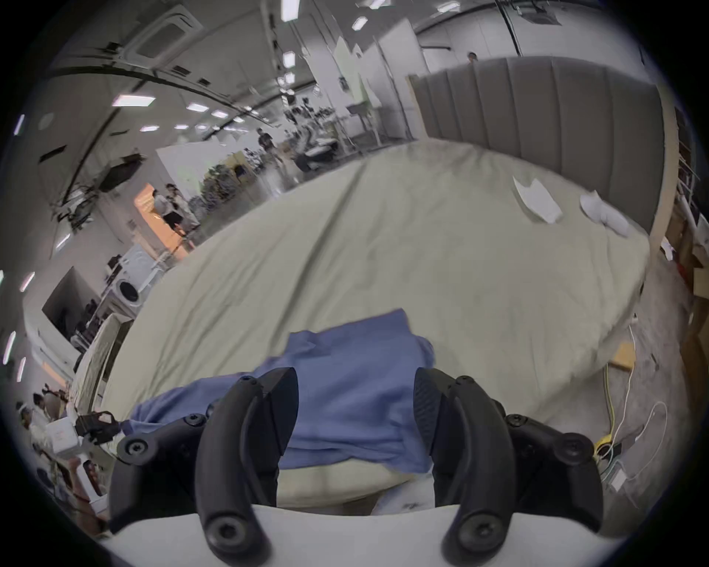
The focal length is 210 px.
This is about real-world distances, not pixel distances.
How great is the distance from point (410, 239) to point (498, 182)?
1.046ft

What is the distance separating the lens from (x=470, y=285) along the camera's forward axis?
0.843ft

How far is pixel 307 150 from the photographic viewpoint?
348.7cm

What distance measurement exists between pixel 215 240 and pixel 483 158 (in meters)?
1.31

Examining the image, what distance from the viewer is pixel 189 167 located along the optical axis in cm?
436.5

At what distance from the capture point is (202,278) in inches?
25.44

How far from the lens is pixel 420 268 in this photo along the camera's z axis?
313 mm

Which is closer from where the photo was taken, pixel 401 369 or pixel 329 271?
pixel 401 369

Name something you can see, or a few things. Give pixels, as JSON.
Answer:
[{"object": "grey padded headboard", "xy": [544, 119]}]

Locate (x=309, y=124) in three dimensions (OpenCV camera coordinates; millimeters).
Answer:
(-821, -2920, 3077)

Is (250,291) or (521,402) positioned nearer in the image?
(521,402)

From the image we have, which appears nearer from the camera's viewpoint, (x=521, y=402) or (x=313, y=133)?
(x=521, y=402)

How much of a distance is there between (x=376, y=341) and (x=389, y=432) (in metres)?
0.10

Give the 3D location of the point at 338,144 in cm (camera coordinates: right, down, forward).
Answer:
(-34.0, -294.3, 381.9)

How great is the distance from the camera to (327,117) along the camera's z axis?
11.111 ft

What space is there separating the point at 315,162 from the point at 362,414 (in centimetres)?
411.4

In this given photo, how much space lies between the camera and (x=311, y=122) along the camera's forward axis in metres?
3.08

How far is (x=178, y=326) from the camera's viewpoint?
47.5 cm
